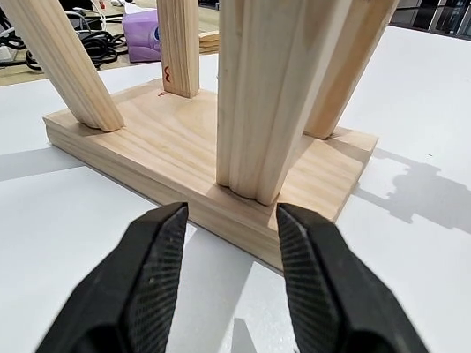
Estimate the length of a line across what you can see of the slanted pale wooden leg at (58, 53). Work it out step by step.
Actual size ≈ 3.1 cm
Edges: (40, 65), (78, 41)
Size in pixels = √((78 - 40)² + (65 - 41)²) = 45 px
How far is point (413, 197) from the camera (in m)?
0.21
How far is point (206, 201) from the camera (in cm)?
15.7
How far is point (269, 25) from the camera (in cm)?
9.2
